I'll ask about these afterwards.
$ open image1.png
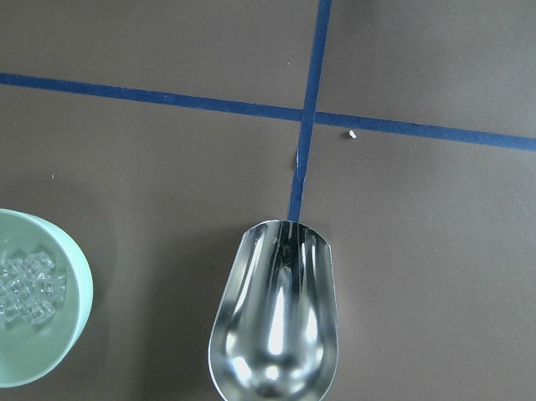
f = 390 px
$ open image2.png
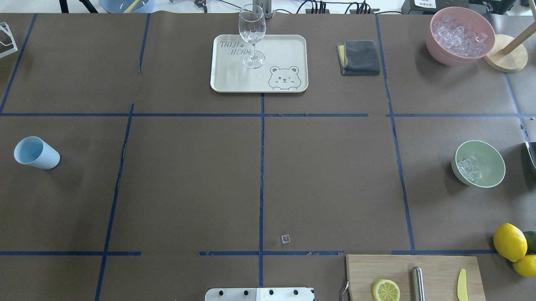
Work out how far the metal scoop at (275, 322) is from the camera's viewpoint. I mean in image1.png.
It's roughly 11.9 in from the lens.
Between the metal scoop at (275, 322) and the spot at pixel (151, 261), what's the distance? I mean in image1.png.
Roughly 4.7 in.
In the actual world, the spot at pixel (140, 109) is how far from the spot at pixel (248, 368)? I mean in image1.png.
It's about 9.2 in.
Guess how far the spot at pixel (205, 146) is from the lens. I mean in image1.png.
Somewhere near 13.0 in.
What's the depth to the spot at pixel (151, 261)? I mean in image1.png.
It's 13.3 in away.
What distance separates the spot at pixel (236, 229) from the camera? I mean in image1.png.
The spot at pixel (236, 229) sits about 13.0 in away.
